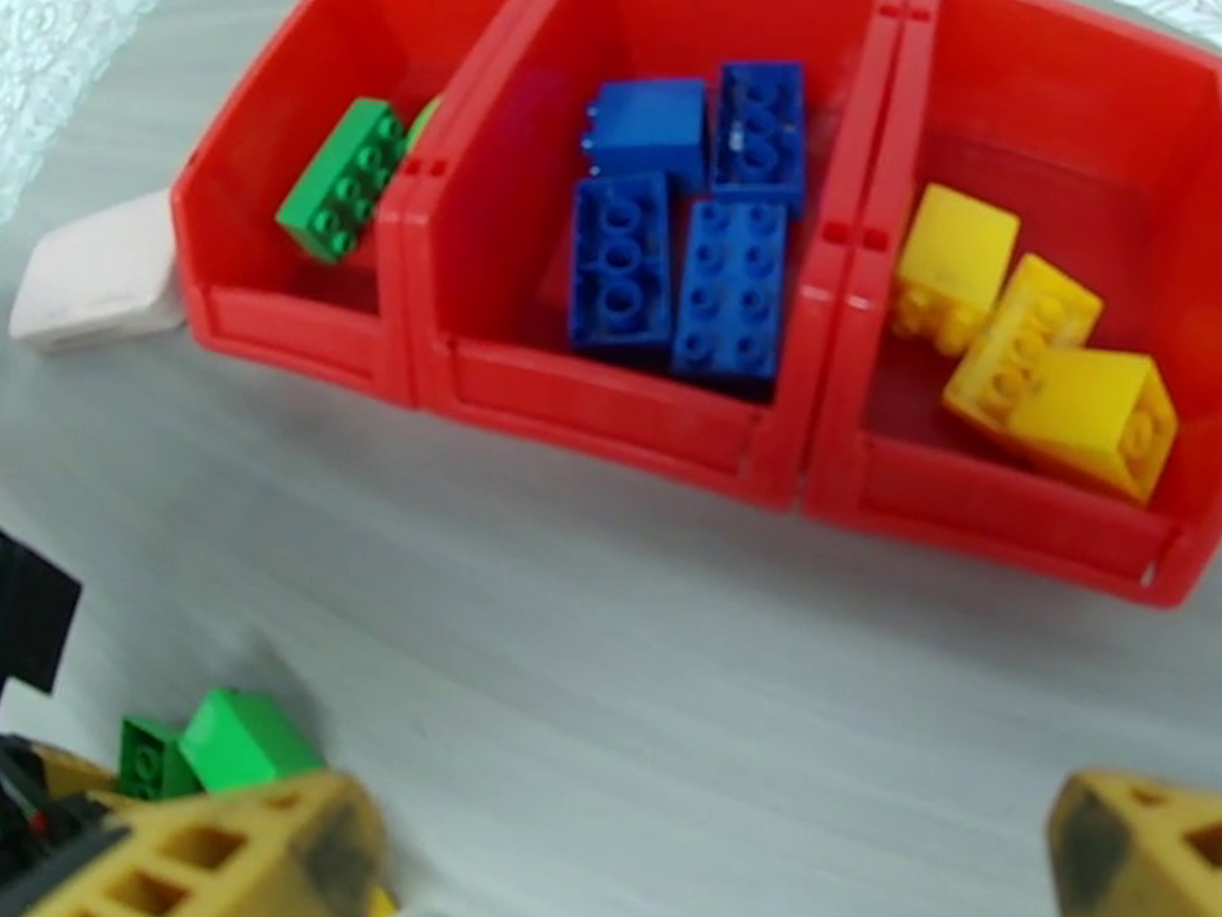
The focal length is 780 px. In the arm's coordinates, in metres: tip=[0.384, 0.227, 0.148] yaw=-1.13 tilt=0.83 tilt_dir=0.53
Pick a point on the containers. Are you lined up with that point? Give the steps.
Containers: pixel (803, 455)
Spot straight below the gripper: (776, 765)
Error right in the image ~ 0.010 m
Error up in the image ~ 0.082 m
Image right, in the arm's axes = (cos(yaw), sin(yaw)) = (cos(-1.13), sin(-1.13)) = (0.427, -0.904)
Image up, in the arm's axes = (-sin(yaw), cos(yaw)) = (0.904, 0.427)
Move = error right * image right + error up * image up = 0.010 * (0.427, -0.904) + 0.082 * (0.904, 0.427) = (0.078, 0.026) m
Target = tip + move = (0.384, 0.227) + (0.078, 0.026) = (0.462, 0.253) m
Distance to move = sqrt(0.078**2 + 0.026**2) = 0.082 m
Lined up (within 0.02 m)? 0.082 >= 0.02, so no
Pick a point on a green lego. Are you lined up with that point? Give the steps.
Green lego: pixel (343, 181)
Spot straight below the gripper: (776, 765)
Error right in the image ~ -0.163 m
Error up in the image ~ 0.204 m
Image right, in the arm's axes = (cos(yaw), sin(yaw)) = (cos(-1.13), sin(-1.13)) = (0.427, -0.904)
Image up, in the arm's axes = (-sin(yaw), cos(yaw)) = (0.904, 0.427)
Move = error right * image right + error up * image up = -0.163 * (0.427, -0.904) + 0.204 * (0.904, 0.427) = (0.115, 0.234) m
Target = tip + move = (0.384, 0.227) + (0.115, 0.234) = (0.499, 0.461) m
Distance to move = sqrt(0.115**2 + 0.234**2) = 0.261 m
Lined up (within 0.02 m)? 0.261 >= 0.02, so no
